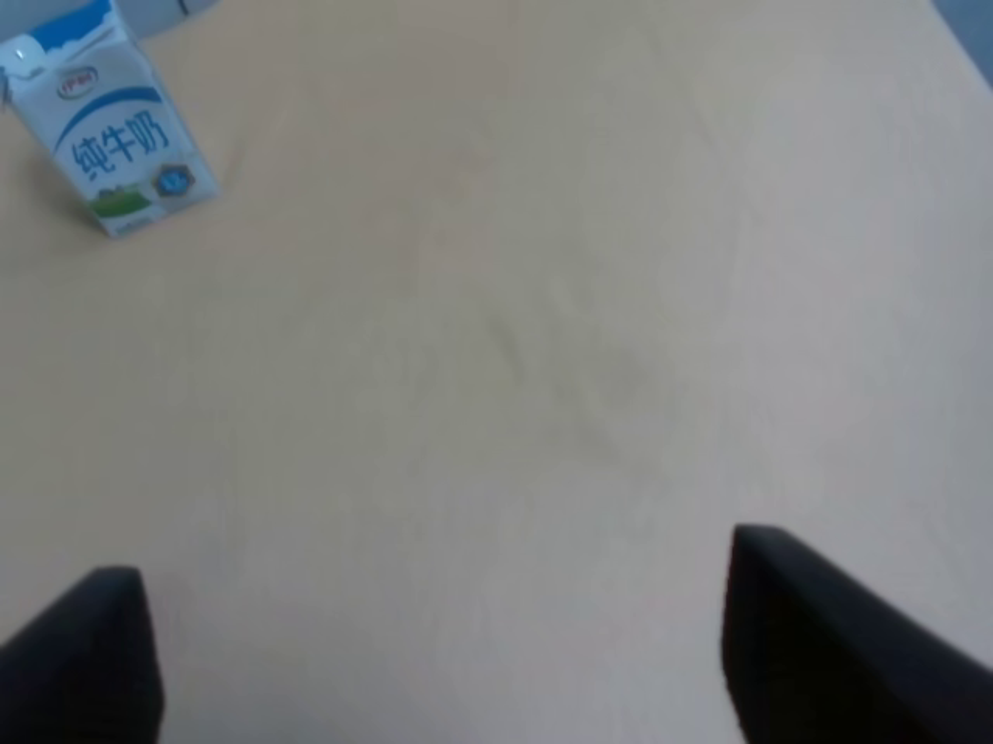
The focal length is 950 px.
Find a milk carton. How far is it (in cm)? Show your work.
Pixel: (112, 132)
Edge pixels: (49, 152), (164, 87)
Size in the image = √((164 − 49)² + (152 − 87)²) = 132 px
Actual size ≈ 6.3 cm
Depth = focal length × actual size / size in the image = 950 × 6.3 / 132 = 45.3 cm
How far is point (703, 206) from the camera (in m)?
0.47
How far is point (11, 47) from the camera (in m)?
0.44
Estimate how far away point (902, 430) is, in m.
0.40
